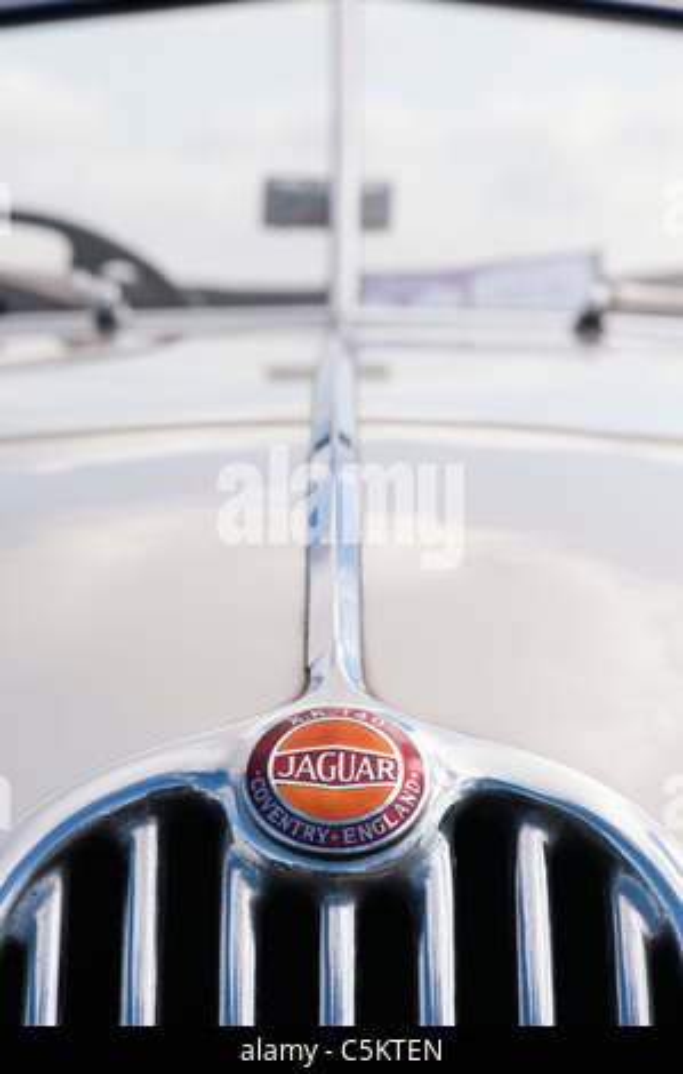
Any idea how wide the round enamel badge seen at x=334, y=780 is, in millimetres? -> About 60 millimetres, judging by the image.
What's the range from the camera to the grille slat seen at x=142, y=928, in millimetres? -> Approximately 764 millimetres.
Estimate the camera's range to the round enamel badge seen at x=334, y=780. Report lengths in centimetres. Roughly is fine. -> The depth is 77 centimetres.
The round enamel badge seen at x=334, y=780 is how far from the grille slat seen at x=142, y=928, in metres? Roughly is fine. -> Looks like 0.08 metres.
